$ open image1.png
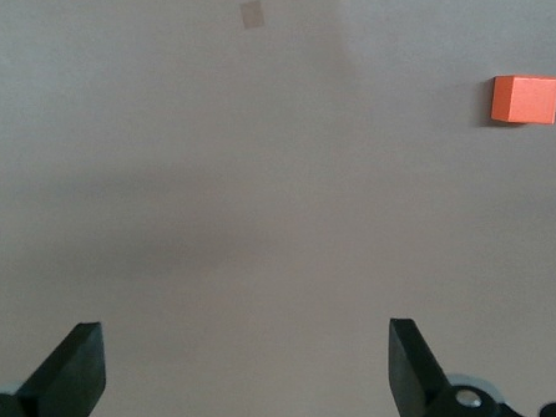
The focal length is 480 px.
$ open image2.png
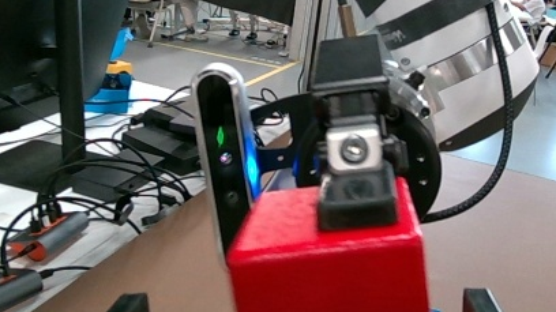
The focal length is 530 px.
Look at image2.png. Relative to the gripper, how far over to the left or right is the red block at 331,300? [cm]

0.7 to the right

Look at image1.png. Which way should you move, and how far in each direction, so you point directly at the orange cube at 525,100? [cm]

26.8 to the right, 8.2 up

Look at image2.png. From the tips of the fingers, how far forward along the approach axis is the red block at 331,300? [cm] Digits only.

1.7

